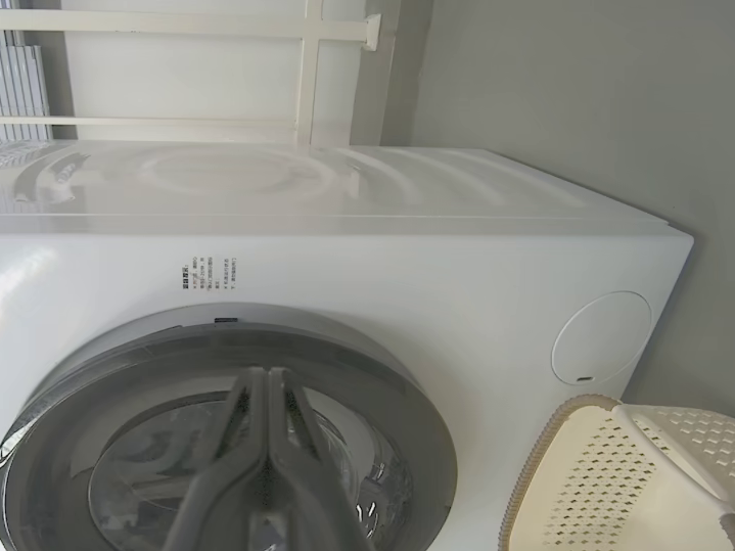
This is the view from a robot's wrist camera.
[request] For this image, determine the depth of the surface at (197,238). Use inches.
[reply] 14.6 in from the camera.
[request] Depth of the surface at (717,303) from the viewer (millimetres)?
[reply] 520 mm or so.
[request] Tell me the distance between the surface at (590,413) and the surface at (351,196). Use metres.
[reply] About 0.291 m.
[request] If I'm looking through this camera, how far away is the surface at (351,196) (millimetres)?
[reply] It's 502 mm away.
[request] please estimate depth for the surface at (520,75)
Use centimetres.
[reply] I'd say 80.1 cm.
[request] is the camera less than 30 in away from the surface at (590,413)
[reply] Yes.
